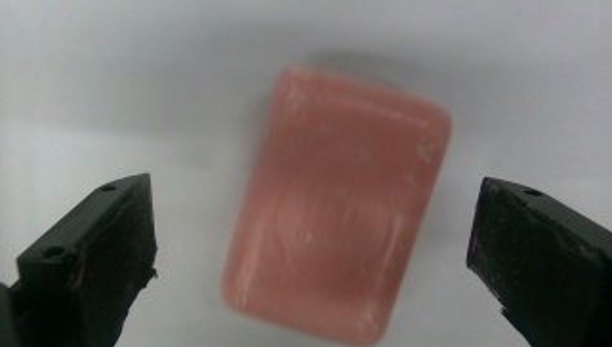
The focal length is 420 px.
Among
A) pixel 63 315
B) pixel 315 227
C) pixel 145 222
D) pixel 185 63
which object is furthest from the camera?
pixel 185 63

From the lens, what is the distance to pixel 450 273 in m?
0.154

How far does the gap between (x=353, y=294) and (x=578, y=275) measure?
62 mm

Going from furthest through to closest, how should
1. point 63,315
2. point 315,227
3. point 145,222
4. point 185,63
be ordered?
point 185,63
point 315,227
point 145,222
point 63,315

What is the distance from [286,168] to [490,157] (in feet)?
0.252

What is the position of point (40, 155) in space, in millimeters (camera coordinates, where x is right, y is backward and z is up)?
(-95, -141, 7)

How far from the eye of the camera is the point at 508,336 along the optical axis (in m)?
0.159

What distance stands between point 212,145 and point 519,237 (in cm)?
9.8

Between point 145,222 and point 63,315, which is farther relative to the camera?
point 145,222

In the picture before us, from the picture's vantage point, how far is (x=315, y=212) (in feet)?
0.387

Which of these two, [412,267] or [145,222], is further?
[412,267]

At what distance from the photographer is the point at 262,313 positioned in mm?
123

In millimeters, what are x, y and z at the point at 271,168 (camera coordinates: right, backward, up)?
(-10, -117, 1)

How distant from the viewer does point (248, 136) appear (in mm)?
144

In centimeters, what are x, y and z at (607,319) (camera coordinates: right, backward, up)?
(4.7, -6.8, -2.3)

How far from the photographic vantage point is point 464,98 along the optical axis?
14.6 cm

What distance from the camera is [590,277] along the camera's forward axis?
69mm

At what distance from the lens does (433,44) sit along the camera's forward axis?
0.143 m

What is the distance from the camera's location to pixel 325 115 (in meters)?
0.115

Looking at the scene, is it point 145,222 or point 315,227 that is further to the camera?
point 315,227

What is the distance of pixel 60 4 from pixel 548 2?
0.163 meters

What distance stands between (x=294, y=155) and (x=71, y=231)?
0.204ft
